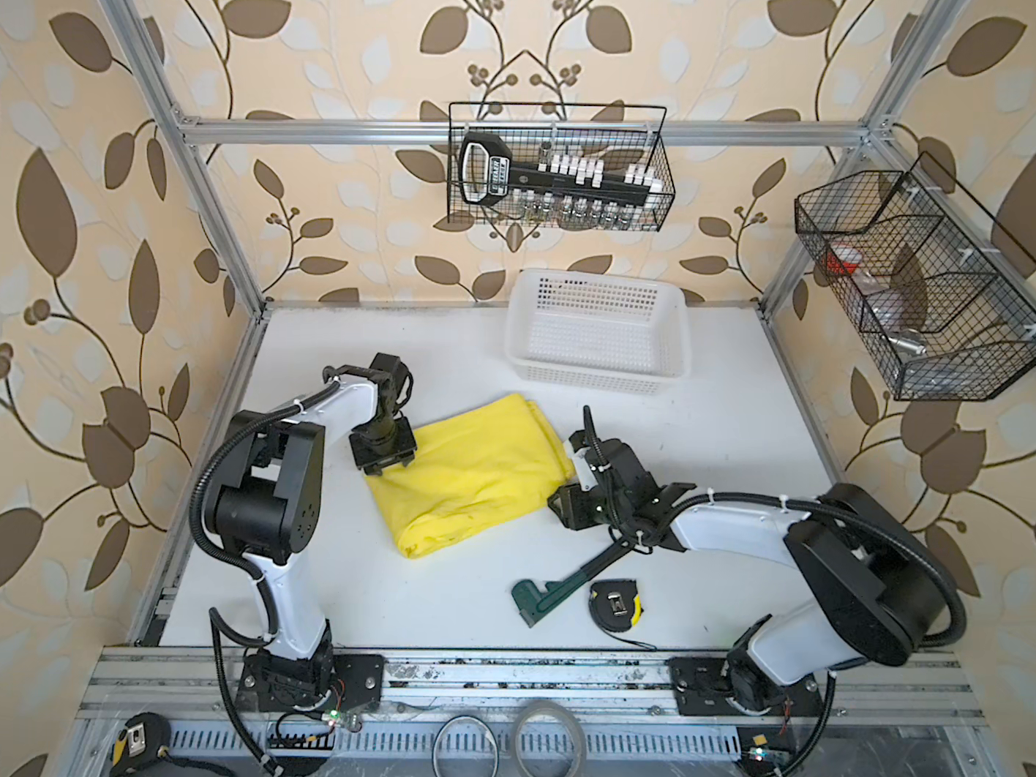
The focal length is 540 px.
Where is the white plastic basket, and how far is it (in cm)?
(582, 328), 118.3 cm
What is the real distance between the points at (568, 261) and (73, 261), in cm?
87.6
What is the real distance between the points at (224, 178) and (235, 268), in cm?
21.6
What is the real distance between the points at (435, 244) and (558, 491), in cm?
57.6
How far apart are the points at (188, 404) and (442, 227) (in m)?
0.594
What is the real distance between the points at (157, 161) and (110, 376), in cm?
38.5
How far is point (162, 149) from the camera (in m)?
0.927
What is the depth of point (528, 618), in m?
0.801
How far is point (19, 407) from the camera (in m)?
0.638
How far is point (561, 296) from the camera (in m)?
1.180
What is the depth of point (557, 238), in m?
1.126
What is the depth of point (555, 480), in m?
0.923
